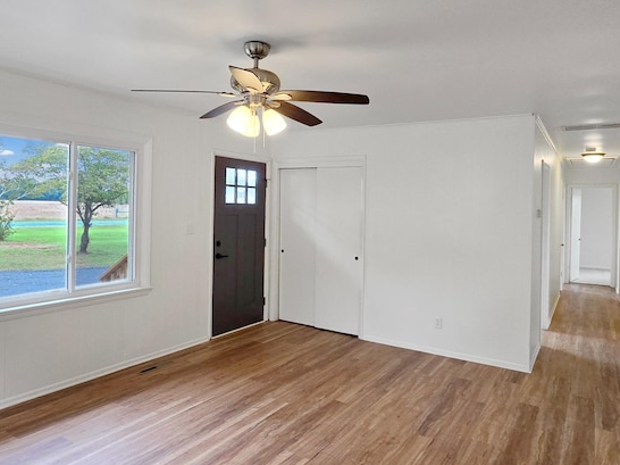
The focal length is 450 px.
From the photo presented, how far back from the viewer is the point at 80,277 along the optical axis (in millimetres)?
3801

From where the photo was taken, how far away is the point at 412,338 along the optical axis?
4700 mm

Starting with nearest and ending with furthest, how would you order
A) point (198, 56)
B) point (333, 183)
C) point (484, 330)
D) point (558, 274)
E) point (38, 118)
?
point (198, 56), point (38, 118), point (484, 330), point (333, 183), point (558, 274)

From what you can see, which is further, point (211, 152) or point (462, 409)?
point (211, 152)

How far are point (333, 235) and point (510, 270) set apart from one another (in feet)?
6.61

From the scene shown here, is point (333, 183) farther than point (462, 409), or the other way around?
point (333, 183)

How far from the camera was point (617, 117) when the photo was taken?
405cm

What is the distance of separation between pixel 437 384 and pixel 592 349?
7.15ft

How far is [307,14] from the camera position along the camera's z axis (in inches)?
85.3

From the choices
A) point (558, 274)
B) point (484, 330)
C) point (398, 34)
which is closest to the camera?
point (398, 34)

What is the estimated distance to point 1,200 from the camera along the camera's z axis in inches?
130

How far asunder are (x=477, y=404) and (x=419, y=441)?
31.7 inches

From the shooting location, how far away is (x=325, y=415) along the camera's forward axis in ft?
10.3

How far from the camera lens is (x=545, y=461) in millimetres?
2564

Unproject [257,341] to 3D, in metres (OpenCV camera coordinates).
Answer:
(-0.57, 1.18, 4.88)

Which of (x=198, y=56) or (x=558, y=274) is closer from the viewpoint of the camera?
(x=198, y=56)

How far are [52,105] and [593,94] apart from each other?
4.09m

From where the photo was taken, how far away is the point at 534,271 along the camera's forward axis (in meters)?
4.23

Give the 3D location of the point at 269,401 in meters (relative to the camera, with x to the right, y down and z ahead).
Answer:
(-0.30, 1.27, 3.37)

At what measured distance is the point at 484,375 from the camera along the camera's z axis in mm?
3940

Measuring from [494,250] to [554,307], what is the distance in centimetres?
320

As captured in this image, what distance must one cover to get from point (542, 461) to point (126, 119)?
4.03m

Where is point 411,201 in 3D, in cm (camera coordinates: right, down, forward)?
(107, -32, 469)
